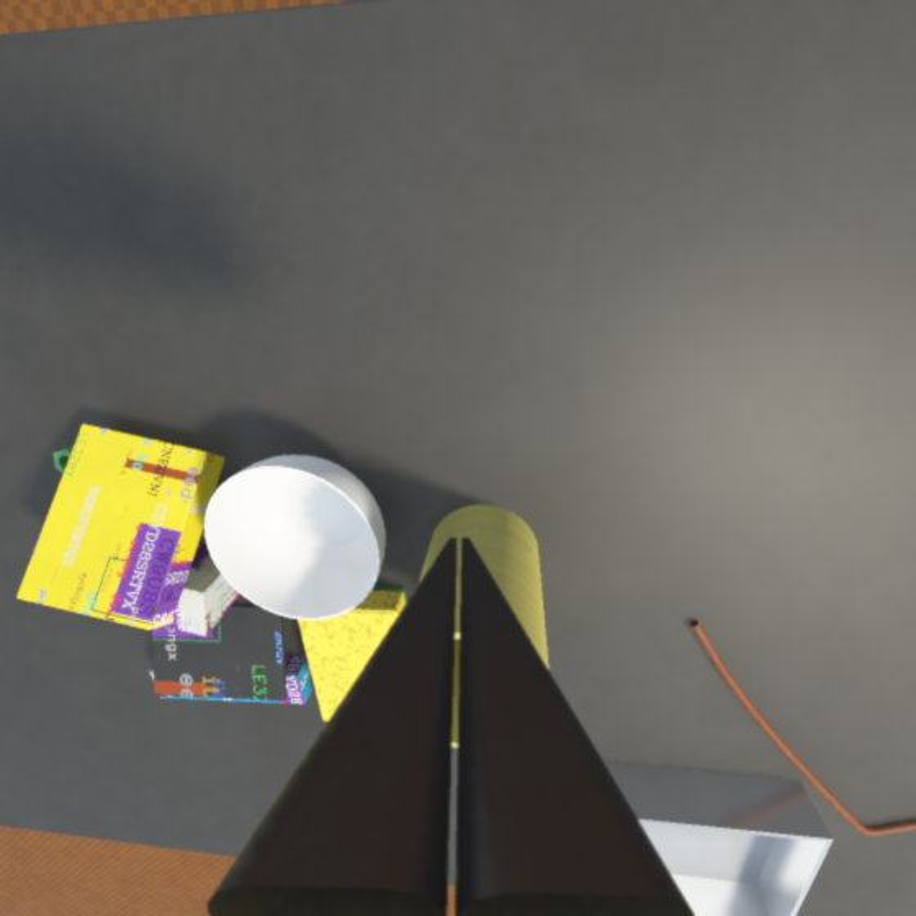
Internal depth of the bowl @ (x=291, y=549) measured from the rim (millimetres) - 46 millimeters
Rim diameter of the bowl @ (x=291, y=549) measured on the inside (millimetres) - 103 millimeters
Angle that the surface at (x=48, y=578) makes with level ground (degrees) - 33°
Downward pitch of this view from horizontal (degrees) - 66°
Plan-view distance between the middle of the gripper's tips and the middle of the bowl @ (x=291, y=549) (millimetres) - 137 millimeters
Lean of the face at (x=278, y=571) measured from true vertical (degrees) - 24°
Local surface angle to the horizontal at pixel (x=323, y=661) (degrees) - 0°
